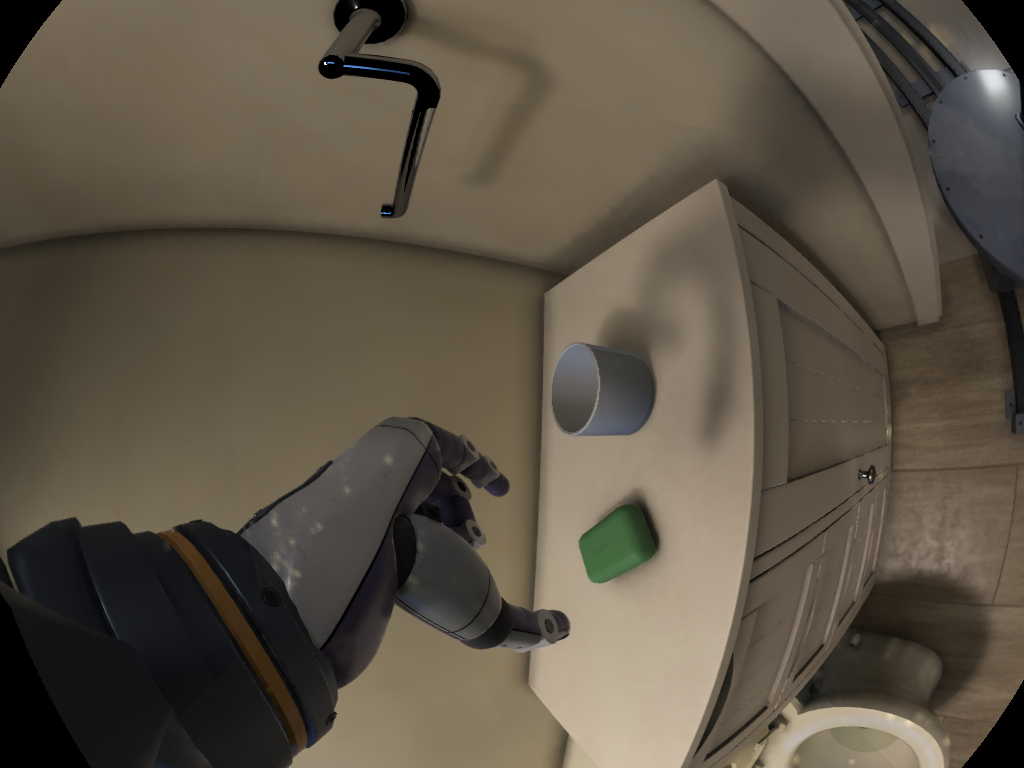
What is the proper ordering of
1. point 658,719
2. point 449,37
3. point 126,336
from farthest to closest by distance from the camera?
point 126,336 > point 658,719 > point 449,37

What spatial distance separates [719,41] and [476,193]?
0.27 m

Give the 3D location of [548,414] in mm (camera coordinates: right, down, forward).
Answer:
(47, 39, 458)

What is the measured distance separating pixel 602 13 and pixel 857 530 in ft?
2.22

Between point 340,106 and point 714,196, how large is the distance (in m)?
0.30

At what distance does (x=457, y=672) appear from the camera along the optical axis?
384mm

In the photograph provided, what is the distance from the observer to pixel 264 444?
33.9cm

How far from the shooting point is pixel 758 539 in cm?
19.3

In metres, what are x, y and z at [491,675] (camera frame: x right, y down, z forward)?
(-0.030, 0.429, 0.401)

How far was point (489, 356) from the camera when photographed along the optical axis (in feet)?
1.50

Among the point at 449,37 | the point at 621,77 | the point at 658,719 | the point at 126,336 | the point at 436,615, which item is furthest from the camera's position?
the point at 126,336

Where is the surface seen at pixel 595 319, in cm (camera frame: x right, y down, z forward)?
(9.0, -7.0, 37.5)

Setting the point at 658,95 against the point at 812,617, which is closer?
the point at 658,95

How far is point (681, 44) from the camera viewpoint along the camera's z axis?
135 millimetres

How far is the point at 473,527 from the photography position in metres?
0.16

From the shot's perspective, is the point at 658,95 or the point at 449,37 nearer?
the point at 449,37

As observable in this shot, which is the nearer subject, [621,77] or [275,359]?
[621,77]

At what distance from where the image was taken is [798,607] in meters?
0.24

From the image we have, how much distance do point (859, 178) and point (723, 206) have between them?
0.640 feet

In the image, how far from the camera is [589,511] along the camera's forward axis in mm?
352

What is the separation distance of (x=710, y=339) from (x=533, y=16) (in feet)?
0.82

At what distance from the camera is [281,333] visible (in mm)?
360

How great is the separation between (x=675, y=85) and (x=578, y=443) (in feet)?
1.16
